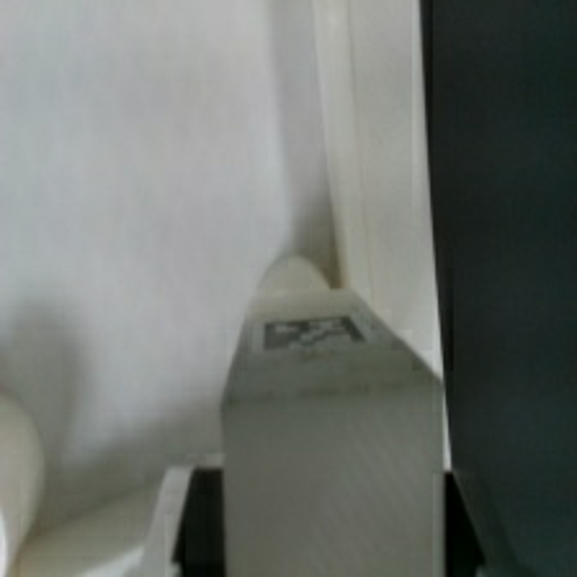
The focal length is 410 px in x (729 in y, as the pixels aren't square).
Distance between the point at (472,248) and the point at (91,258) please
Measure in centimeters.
14.2 centimeters
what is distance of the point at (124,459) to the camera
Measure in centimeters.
15.5 centimeters
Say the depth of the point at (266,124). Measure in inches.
5.7 inches
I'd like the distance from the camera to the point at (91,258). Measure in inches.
5.7 inches
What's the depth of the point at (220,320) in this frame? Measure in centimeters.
15.2 centimeters
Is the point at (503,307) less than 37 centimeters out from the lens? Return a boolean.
true
